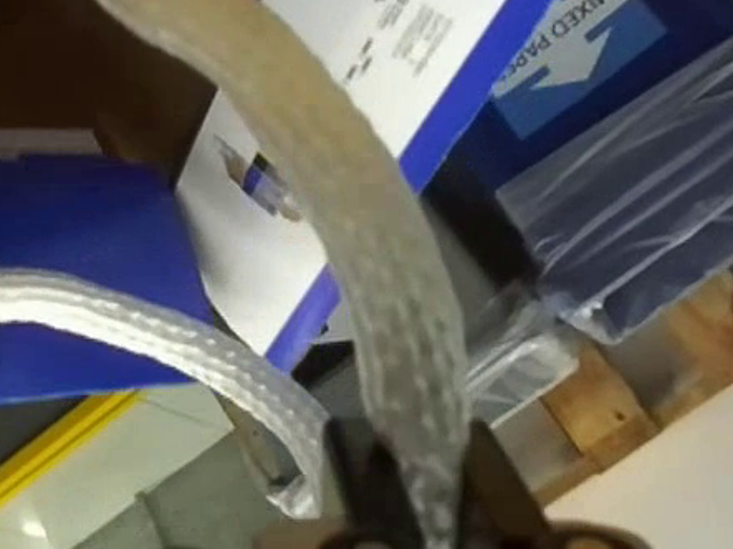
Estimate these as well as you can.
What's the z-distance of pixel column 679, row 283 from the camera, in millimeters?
approx. 2186 mm

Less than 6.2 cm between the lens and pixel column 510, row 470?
no

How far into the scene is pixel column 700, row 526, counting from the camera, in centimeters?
approx. 242.9 cm

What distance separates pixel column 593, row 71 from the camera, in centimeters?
approx. 216.3 cm

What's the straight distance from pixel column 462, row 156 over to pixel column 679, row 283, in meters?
approx. 0.430 m

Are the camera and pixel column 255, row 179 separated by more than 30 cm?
yes

